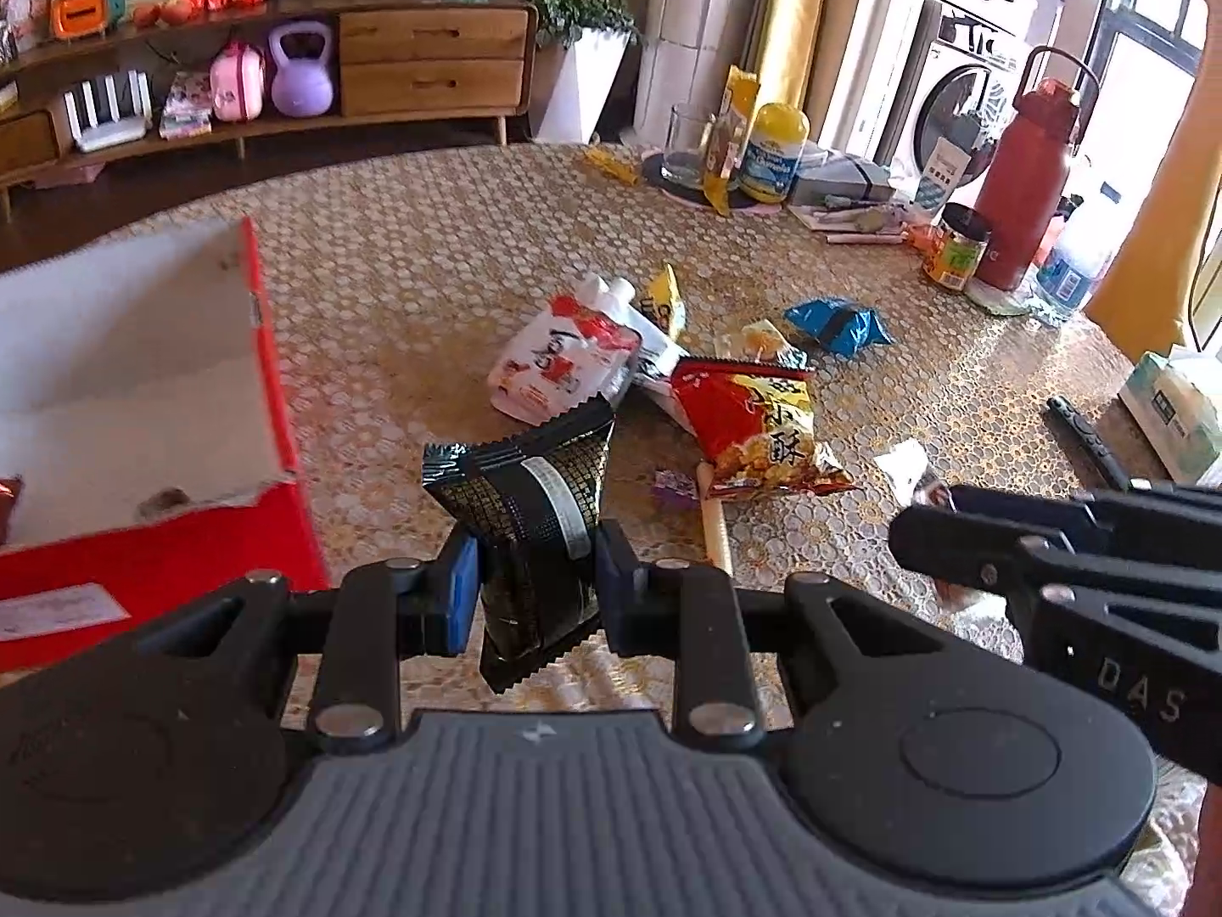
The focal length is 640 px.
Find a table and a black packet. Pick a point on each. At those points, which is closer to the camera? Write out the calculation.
Table: at (458, 258), depth ≈ 52.4 cm
Black packet: at (535, 521), depth ≈ 13.8 cm
Compare the depths: 13.8 < 52.4
Answer: black packet
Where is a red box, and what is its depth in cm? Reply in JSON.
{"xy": [119, 564], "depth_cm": 20.2}
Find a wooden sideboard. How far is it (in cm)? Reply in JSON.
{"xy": [424, 63], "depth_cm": 151.7}
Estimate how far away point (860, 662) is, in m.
0.064
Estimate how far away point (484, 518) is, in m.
0.138
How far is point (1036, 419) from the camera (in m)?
0.456
